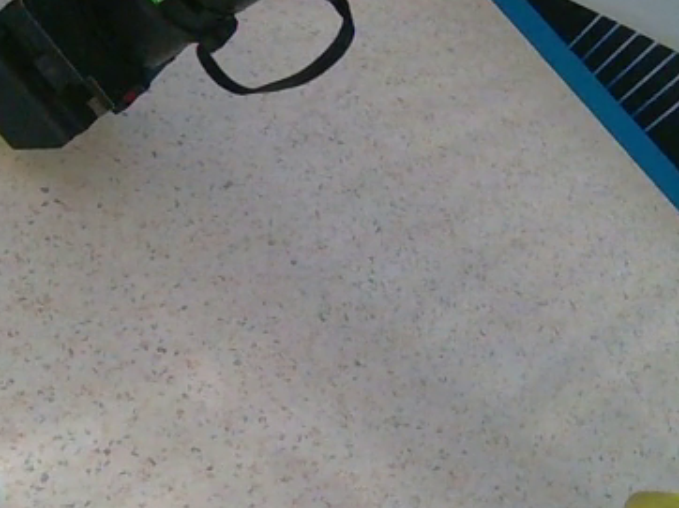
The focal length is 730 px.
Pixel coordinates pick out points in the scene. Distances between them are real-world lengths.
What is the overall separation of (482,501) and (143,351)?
0.196 m

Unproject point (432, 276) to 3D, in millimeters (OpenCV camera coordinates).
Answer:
(57, 14, 472)

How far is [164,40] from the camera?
306 mm

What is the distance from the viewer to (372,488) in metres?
0.369

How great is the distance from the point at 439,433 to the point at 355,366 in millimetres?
59

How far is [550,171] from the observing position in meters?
0.600

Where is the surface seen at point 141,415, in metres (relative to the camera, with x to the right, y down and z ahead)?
(-0.092, 0.075, 0.329)

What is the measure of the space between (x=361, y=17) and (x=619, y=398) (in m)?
0.341

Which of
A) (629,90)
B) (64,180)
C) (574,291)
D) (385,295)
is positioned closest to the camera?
(64,180)

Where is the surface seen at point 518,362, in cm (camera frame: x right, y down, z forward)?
(10.9, 6.7, 46.8)

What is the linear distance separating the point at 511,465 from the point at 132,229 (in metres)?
0.246

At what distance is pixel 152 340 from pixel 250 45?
248 mm

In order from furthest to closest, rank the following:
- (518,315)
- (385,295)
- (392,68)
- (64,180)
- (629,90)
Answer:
(629,90), (392,68), (518,315), (385,295), (64,180)

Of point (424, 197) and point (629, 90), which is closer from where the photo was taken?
point (424, 197)

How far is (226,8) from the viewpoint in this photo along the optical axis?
291 mm

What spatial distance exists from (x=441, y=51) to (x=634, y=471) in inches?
13.85

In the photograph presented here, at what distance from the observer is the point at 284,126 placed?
482mm

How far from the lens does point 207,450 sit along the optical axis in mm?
335

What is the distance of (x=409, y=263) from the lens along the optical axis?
469 millimetres

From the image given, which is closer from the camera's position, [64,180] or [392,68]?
[64,180]

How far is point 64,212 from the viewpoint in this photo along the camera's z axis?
1.198ft

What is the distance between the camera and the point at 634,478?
46.2cm

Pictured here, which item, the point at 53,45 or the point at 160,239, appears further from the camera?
the point at 160,239
